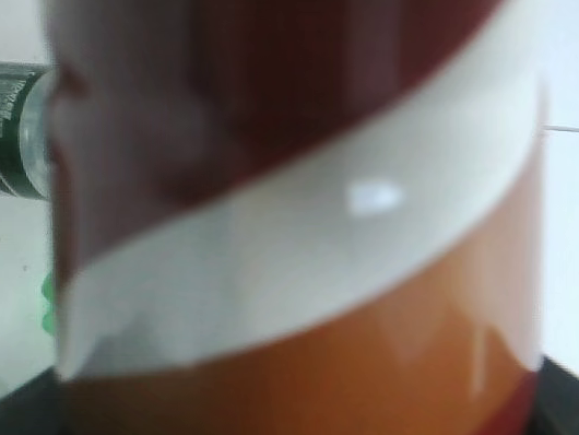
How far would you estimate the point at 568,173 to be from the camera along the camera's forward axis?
0.363m

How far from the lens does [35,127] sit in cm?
20.0

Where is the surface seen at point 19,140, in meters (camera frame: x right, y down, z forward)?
(-0.100, -0.028, 0.203)

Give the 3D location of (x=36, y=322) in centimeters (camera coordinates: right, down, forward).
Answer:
(-15.3, 6.4, 33.3)

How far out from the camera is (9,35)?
11.00 inches

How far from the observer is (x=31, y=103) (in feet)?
0.661

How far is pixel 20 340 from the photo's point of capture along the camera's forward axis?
322 mm

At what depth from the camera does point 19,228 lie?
0.313 meters

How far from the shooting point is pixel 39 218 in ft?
1.071

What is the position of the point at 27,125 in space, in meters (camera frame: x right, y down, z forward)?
(-0.096, -0.034, 0.201)

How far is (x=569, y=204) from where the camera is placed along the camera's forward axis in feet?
1.202

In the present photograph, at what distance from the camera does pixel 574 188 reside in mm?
365
